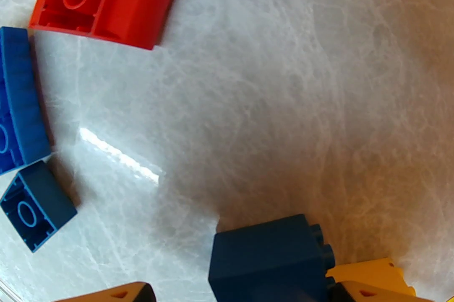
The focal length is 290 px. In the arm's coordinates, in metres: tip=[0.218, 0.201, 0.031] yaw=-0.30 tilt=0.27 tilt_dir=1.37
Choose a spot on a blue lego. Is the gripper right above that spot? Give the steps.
Blue lego: at (267, 272)
Going straight down, the gripper lands at: (242, 291)
Error right in the image ≈ 0.008 m
Error up in the image ≈ 0.012 m
Image right, in the arm's axes = (cos(yaw), sin(yaw)) = (cos(-0.30), sin(-0.30)) = (0.955, -0.296)
Image up, in the arm's axes = (-sin(yaw), cos(yaw)) = (0.296, 0.955)
Move = error right · image right + error up · image up = 0.008 · (0.955, -0.296) + 0.012 · (0.296, 0.955) = (0.011, 0.009) m
Target = tip + move = (0.218, 0.201) + (0.011, 0.009) = (0.229, 0.210) m
Distance to move = √(0.011² + 0.009²) = 0.014 m
Lined up (within 0.02 m)? 0.014 < 0.02, so yes
